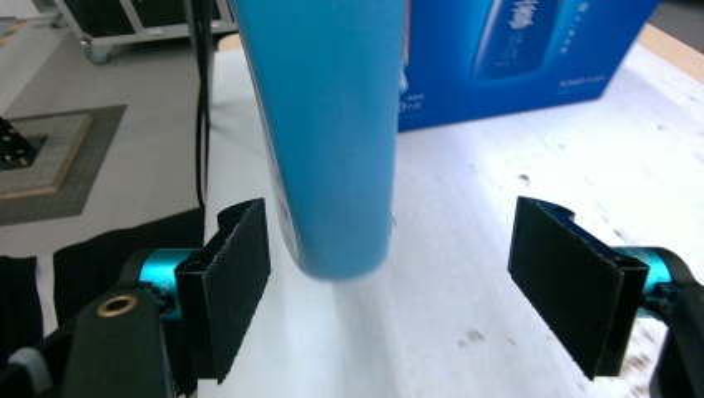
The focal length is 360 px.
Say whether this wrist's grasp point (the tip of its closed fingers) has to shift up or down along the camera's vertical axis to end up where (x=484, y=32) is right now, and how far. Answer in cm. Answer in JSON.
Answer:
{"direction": "up", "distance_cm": 13.5}

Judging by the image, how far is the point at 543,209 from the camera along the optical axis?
0.294 ft

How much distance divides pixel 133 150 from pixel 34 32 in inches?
58.81

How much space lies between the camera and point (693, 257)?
9.58 inches

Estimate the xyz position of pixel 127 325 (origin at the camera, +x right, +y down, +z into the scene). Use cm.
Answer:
(-3.5, 2.0, 5.5)

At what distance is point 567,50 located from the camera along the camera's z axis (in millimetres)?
305

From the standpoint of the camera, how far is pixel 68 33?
6.833 ft

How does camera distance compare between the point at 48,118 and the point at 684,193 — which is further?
the point at 48,118

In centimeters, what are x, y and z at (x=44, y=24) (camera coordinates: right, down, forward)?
(-186.2, -105.7, 217.4)

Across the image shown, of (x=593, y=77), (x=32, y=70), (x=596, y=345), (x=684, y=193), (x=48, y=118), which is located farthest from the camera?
(x=32, y=70)

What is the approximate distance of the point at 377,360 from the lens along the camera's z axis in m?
0.209

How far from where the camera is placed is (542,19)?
0.278 m

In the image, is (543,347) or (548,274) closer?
(548,274)

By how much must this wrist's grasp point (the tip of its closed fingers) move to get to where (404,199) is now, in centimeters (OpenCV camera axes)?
(3.3, -0.5, 17.4)

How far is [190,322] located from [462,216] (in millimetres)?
235

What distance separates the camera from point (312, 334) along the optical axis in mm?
221

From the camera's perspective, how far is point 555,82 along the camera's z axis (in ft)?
1.083

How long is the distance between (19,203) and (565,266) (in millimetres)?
1638

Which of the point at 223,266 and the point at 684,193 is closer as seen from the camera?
the point at 223,266

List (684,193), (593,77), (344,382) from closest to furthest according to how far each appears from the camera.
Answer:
(344,382) → (684,193) → (593,77)

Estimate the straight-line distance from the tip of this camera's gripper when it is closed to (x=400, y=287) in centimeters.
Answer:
13.9

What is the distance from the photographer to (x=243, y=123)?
1.183 ft

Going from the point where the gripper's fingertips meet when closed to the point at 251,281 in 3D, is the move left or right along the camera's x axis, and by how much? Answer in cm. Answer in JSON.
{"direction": "left", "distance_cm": 3.4}

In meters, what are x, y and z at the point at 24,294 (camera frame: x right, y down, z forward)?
(-0.314, 0.092, 0.344)

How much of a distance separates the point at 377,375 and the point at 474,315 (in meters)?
0.070

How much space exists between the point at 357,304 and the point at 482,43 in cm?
22.1

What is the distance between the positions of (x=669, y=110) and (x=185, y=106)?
1.605 metres
